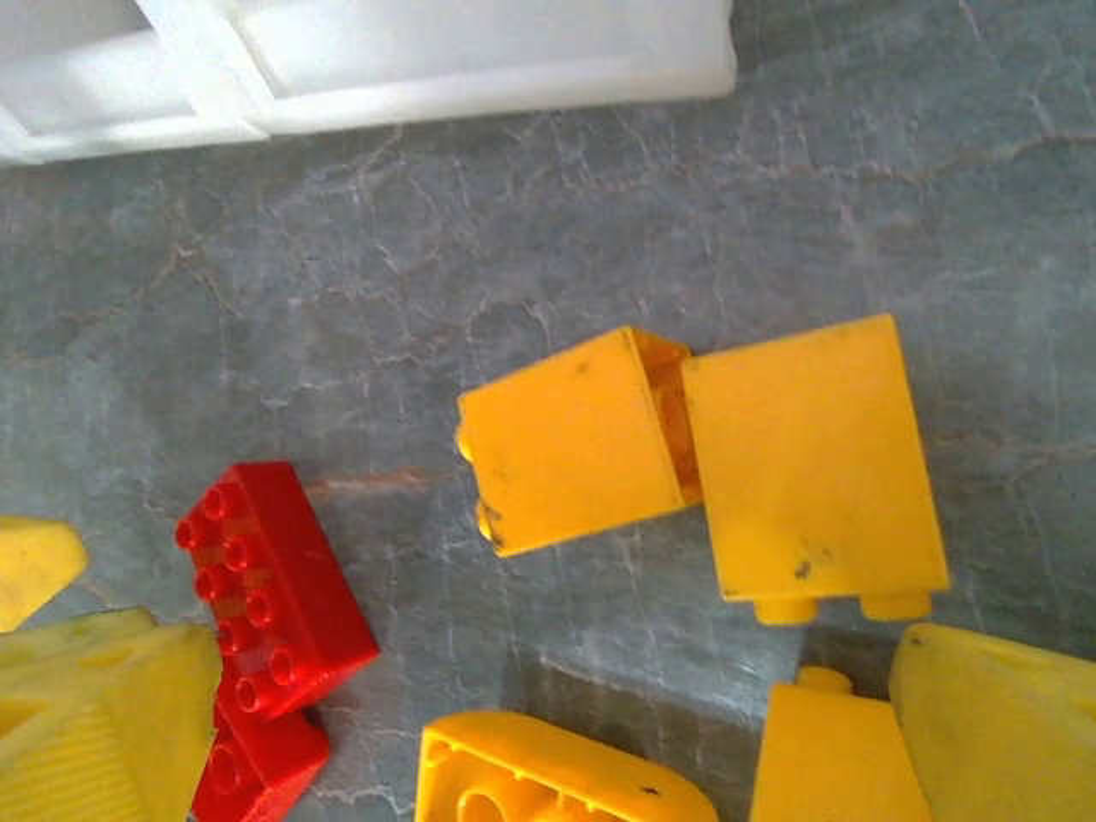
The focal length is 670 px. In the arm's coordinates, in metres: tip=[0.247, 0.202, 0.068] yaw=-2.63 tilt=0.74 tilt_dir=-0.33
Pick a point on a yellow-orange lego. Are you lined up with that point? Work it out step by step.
Yellow-orange lego: at (576, 444)
Going straight down, the gripper lands at: (688, 591)
Offset right in the image ≈ -0.008 m
Offset up in the image ≈ 0.030 m
Image right, in the arm's axes = (cos(yaw), sin(yaw)) = (cos(-2.63), sin(-2.63)) = (-0.872, -0.490)
Image up, in the arm's axes = (-sin(yaw), cos(yaw)) = (0.490, -0.872)
Move = offset right * image right + offset up * image up = -0.008 * (-0.872, -0.490) + 0.030 * (0.490, -0.872) = (0.022, -0.022) m
Target = tip + move = (0.247, 0.202) + (0.022, -0.022) = (0.269, 0.180) m
Length of the move = sqrt(0.022^2 + (-0.022)^2) = 0.031 m
Lined up (within 0.02 m)? 0.031 >= 0.02, so no
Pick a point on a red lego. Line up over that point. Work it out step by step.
Red lego: at (291, 624)
Going straight down, the gripper lands at: (688, 591)
Offset right in the image ≈ -0.095 m
Offset up in the image ≈ -0.014 m
Image right, in the arm's axes = (cos(yaw), sin(yaw)) = (cos(-2.63), sin(-2.63)) = (-0.872, -0.490)
Image up, in the arm's axes = (-sin(yaw), cos(yaw)) = (0.490, -0.872)
Move = offset right * image right + offset up * image up = -0.095 * (-0.872, -0.490) + (-0.014) * (0.490, -0.872) = (0.076, 0.059) m
Target = tip + move = (0.247, 0.202) + (0.076, 0.059) = (0.323, 0.261) m
Length of the move = sqrt(0.076^2 + 0.059^2) = 0.096 m
Lined up before the move (within 0.02 m)? 0.096 >= 0.02, so no
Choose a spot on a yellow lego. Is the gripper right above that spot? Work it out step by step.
Yellow lego: at (805, 427)
Going straight down, the gripper lands at: (688, 591)
Offset right in the image ≈ 0.030 m
Offset up in the image ≈ 0.033 m
Image right, in the arm's axes = (cos(yaw), sin(yaw)) = (cos(-2.63), sin(-2.63)) = (-0.872, -0.490)
Image up, in the arm's axes = (-sin(yaw), cos(yaw)) = (0.490, -0.872)
Move = offset right * image right + offset up * image up = 0.030 * (-0.872, -0.490) + 0.033 * (0.490, -0.872) = (-0.010, -0.043) m
Target = tip + move = (0.247, 0.202) + (-0.010, -0.043) = (0.237, 0.159) m
Length of the move = sqrt((-0.010)^2 + (-0.043)^2) = 0.044 m
Lined up (within 0.02 m)? 0.044 >= 0.02, so no
